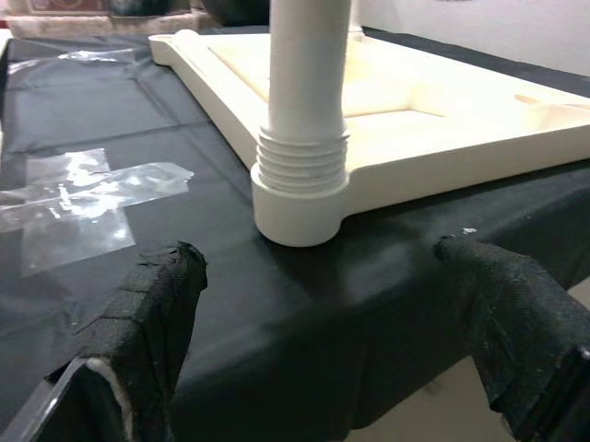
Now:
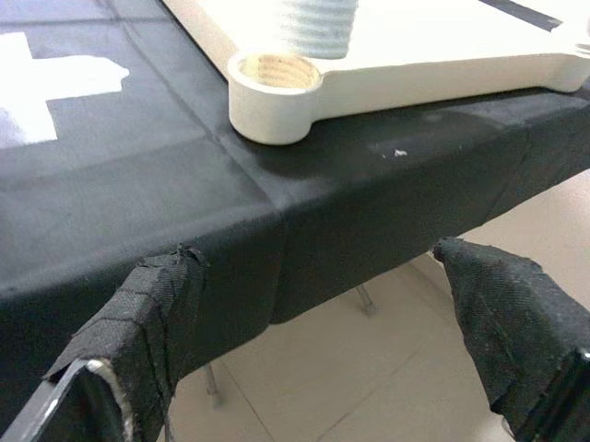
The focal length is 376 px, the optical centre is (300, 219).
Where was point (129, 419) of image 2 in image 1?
on the gripper
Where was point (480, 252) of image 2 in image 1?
on the gripper
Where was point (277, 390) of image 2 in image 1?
out of view
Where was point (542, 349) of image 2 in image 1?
on the gripper
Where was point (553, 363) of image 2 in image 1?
on the gripper
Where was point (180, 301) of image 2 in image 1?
on the gripper
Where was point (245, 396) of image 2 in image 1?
out of view
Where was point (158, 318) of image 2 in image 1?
on the gripper
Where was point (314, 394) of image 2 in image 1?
out of view
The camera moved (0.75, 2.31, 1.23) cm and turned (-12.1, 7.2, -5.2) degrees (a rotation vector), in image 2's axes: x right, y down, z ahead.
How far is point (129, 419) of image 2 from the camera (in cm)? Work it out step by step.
Same point in image 1: it moves with the camera, so can't triangulate
Estimated depth ≈ 6.4 cm
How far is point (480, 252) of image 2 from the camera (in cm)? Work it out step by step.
Same point in image 1: it moves with the camera, so can't triangulate
Estimated depth ≈ 8.7 cm
